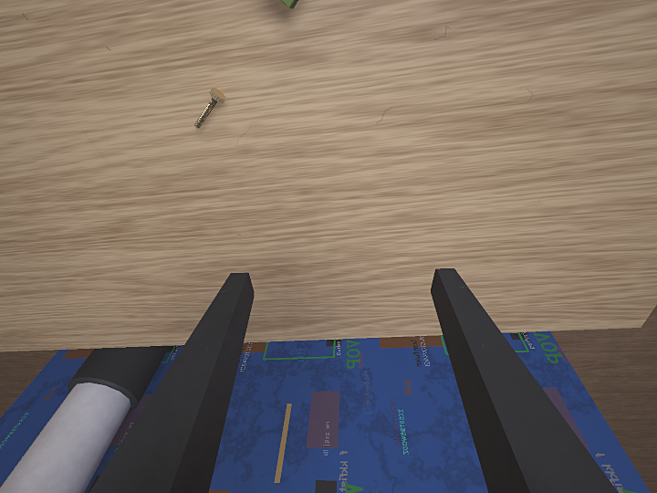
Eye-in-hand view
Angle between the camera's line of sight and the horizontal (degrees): 53
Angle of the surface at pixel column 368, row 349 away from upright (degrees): 0
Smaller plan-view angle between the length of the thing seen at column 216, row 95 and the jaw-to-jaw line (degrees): 44
